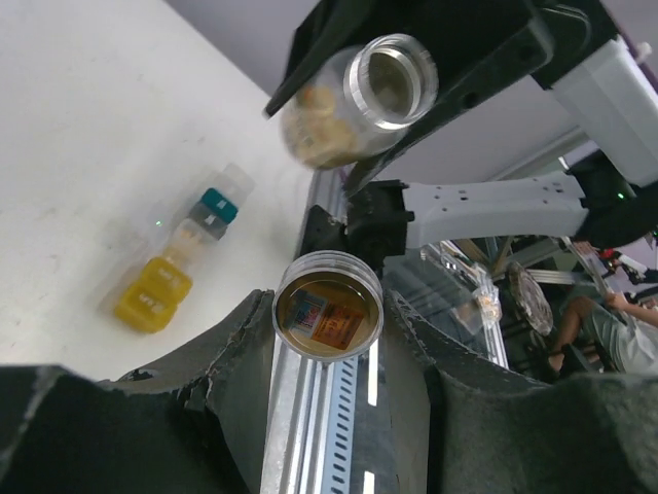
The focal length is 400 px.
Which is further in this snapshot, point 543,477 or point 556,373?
point 556,373

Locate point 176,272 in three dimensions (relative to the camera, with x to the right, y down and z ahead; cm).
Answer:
(-13.4, 1.8, 35.2)

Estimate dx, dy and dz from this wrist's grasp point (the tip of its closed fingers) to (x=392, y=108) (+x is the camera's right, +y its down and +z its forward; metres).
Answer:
(0.026, -0.077, 0.016)

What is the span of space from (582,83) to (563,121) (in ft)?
1.39

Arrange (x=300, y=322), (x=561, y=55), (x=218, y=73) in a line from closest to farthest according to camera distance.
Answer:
(x=300, y=322)
(x=561, y=55)
(x=218, y=73)

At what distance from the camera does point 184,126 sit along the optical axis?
47.8cm

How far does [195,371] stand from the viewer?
7.6 cm

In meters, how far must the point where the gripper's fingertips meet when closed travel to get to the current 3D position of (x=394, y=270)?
0.56

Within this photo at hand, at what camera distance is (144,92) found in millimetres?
455

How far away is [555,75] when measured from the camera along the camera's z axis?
302 millimetres

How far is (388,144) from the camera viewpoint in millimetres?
183

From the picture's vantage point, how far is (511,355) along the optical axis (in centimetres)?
260.9

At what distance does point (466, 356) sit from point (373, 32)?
0.668 ft

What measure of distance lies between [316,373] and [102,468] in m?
0.43

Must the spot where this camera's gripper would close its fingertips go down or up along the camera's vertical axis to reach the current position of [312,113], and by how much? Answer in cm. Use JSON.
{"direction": "up", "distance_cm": 8.0}

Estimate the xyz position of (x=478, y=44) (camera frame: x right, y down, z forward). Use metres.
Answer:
(0.079, -0.109, 0.211)

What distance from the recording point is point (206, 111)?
20.40 inches

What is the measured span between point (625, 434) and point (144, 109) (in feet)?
1.65

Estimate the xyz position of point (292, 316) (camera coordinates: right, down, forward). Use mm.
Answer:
(-11, 19, 118)

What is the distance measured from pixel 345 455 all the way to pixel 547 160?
0.59 meters

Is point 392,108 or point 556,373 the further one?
point 556,373

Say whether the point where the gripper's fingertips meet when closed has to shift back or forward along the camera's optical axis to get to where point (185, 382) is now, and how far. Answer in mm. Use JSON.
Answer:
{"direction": "back", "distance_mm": 81}

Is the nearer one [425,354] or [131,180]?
[425,354]

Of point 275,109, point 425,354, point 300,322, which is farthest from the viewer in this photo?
point 275,109

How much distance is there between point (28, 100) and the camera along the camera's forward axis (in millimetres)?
351

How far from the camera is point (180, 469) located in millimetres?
46

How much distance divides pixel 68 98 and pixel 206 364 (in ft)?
1.35
